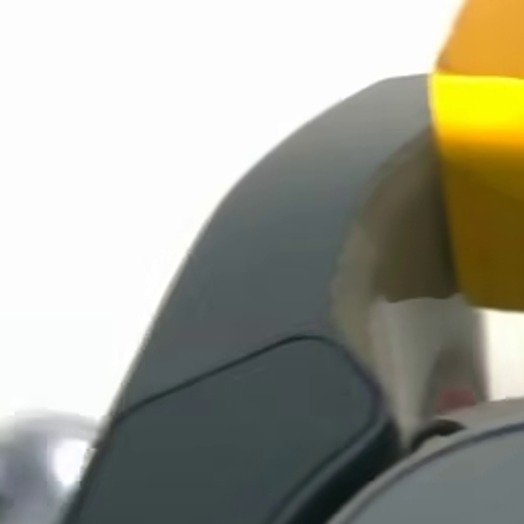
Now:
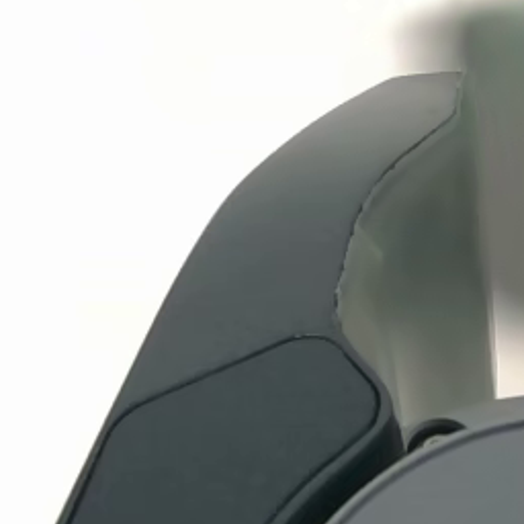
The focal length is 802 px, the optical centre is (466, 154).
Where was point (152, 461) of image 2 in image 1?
on the gripper
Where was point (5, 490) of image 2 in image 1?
[227, 35]
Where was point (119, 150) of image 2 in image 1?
out of view
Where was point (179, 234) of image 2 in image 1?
out of view
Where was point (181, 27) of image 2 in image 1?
out of view
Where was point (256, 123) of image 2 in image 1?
out of view
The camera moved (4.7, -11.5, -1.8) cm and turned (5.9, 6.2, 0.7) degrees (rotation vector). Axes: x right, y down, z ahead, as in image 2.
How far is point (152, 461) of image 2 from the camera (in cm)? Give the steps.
Match in image 1: it moves with the camera, so can't triangulate
Depth ≈ 6.6 cm
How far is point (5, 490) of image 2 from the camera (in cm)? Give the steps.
Match in image 1: (227, 35)
Lens distortion: too large to triangulate
Depth ≈ 24.6 cm
